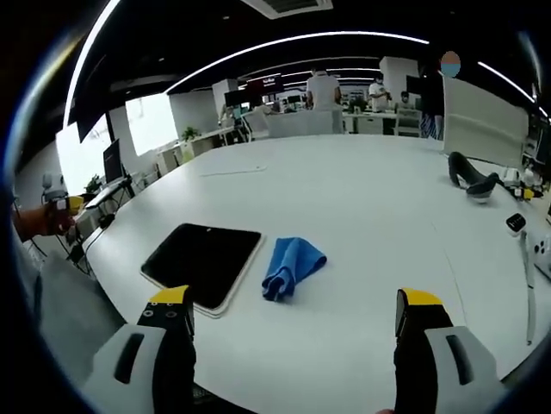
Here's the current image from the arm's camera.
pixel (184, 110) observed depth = 4.51m.
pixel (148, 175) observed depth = 4.06m.
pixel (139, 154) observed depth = 3.59m.
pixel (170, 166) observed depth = 4.59m.
